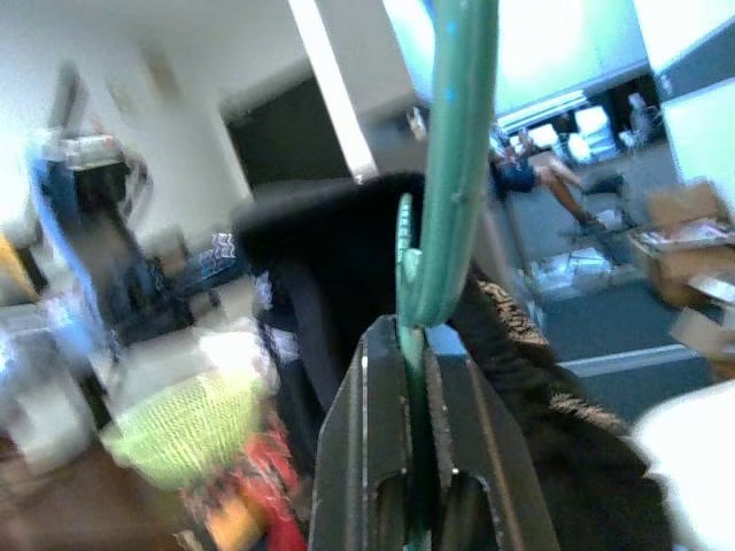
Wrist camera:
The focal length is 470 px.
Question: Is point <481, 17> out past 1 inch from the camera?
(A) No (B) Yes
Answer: (B)

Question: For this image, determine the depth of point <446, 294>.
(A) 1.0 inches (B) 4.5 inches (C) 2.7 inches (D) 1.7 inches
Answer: (C)

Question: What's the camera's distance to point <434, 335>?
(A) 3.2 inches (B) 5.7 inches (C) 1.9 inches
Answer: (A)

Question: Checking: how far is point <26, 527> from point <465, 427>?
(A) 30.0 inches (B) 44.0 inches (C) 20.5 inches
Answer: (B)

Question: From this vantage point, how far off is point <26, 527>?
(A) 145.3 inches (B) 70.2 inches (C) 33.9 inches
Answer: (C)

